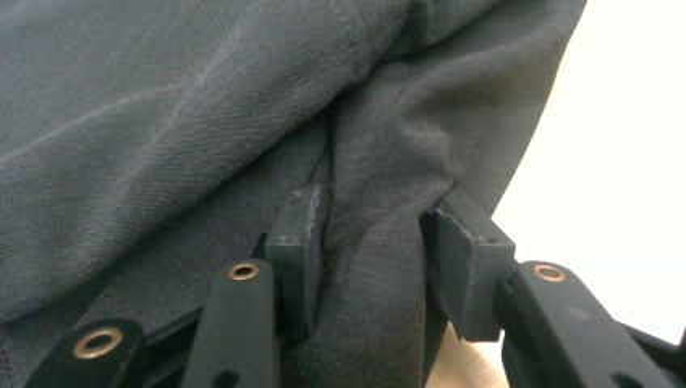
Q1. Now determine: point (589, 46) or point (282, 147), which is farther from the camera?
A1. point (589, 46)

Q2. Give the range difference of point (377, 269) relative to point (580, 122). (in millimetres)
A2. approx. -58 millimetres

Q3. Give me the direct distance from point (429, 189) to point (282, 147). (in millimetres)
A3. approx. 47 millimetres

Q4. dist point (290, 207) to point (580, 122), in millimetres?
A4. approx. 130 millimetres

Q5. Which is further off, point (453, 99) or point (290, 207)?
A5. point (453, 99)

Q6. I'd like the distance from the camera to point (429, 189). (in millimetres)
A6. approx. 96 millimetres

